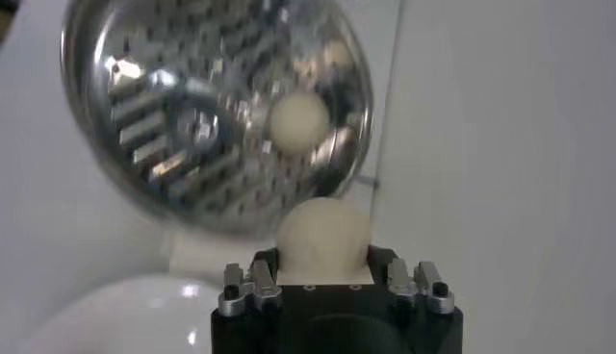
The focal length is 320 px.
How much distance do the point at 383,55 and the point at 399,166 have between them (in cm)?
25.1

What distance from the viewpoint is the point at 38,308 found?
37.9cm

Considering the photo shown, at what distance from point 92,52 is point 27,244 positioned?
257 millimetres

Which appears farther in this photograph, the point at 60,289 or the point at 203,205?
the point at 60,289

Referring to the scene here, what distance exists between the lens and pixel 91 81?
0.294 meters

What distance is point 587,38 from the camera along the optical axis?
399mm

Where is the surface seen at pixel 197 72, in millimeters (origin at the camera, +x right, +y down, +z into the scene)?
(-126, -123, 352)

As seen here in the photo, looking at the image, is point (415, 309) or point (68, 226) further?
point (68, 226)

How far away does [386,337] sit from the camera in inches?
5.11

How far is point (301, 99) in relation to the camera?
0.372 m

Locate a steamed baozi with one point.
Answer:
[323, 238]

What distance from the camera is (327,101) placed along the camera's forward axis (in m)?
0.399

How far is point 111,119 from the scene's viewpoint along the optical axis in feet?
0.998

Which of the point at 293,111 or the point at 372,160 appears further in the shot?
the point at 372,160

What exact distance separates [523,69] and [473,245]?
26.7cm

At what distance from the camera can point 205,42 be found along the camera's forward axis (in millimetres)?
360

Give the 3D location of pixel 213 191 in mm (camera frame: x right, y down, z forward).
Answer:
(-107, 10, 348)

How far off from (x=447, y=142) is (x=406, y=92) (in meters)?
0.165
